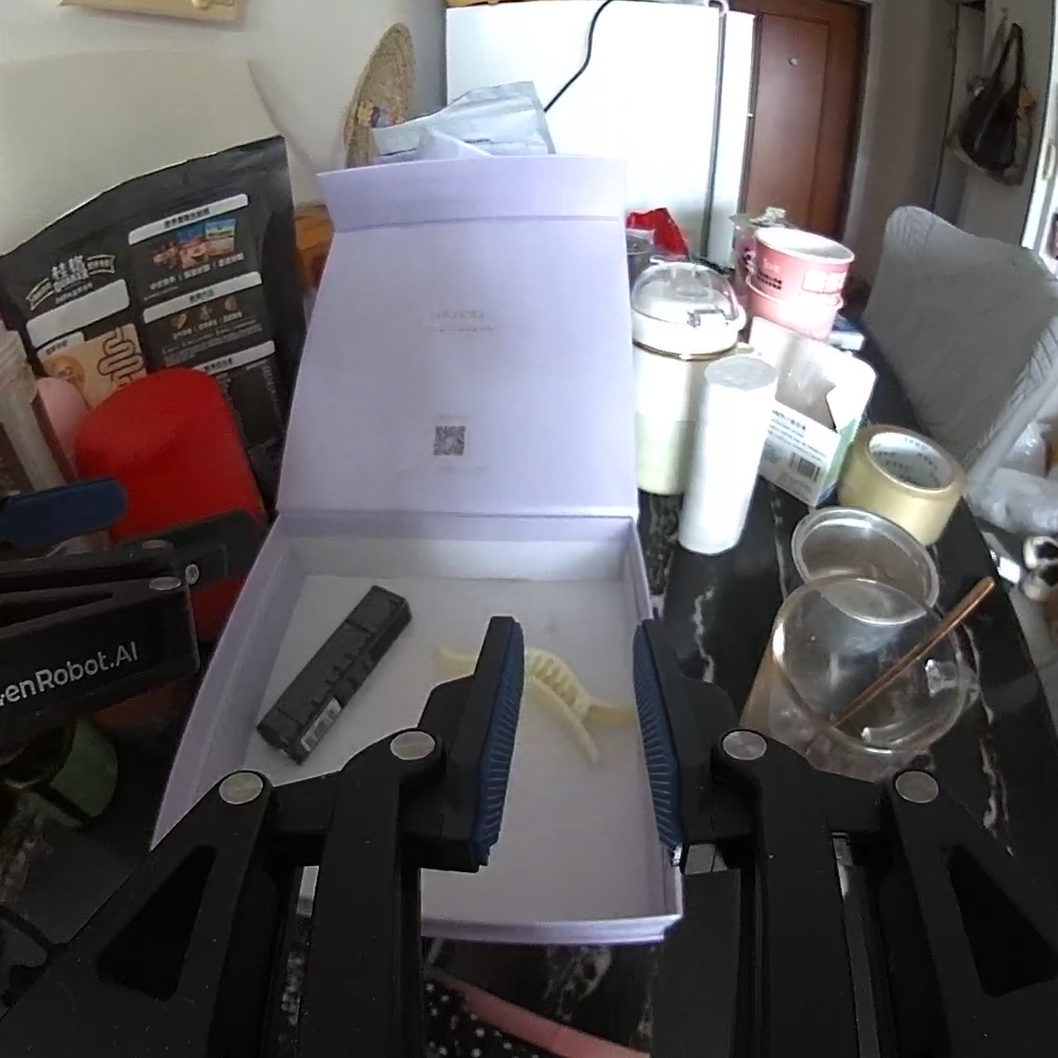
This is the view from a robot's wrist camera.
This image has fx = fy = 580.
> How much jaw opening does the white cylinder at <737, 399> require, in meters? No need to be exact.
0.04 meters
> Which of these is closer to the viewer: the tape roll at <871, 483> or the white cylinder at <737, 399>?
The white cylinder
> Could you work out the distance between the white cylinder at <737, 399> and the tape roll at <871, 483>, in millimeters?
162 millimeters
